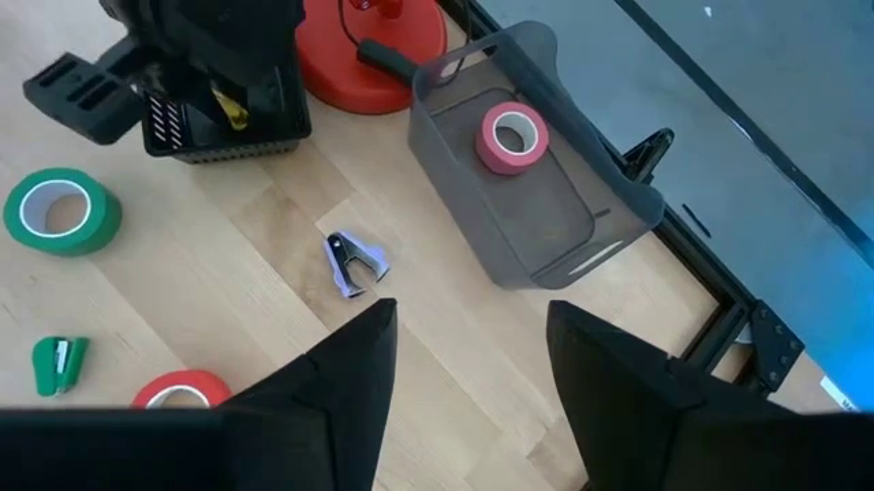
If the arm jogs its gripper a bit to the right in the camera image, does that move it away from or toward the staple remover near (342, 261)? Away from
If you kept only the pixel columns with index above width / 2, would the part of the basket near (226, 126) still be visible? No
